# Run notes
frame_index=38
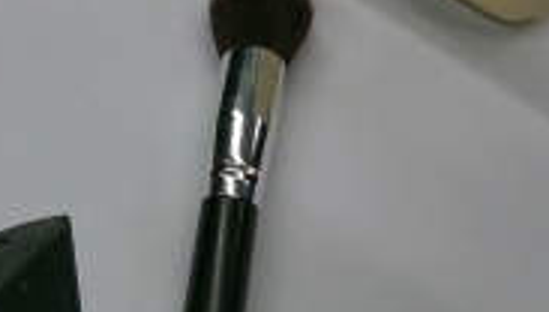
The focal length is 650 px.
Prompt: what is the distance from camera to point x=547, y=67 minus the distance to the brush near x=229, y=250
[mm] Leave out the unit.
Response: 50

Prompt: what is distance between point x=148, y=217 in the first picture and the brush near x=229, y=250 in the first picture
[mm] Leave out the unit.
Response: 31

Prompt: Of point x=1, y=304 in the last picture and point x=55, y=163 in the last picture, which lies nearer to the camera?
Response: point x=1, y=304 in the last picture

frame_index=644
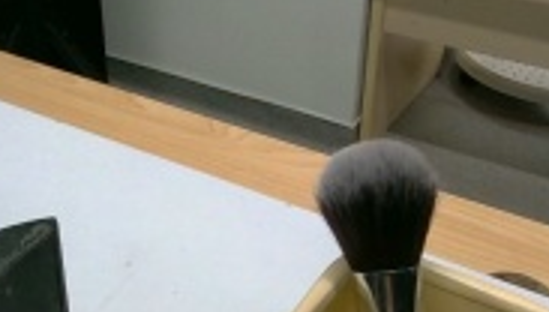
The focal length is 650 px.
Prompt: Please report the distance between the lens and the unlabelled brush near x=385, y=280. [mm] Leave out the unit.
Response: 184

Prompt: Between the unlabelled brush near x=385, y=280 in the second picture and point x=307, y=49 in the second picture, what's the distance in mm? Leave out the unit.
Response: 1446

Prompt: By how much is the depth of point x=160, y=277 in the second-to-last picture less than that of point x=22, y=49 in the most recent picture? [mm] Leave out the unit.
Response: 1402

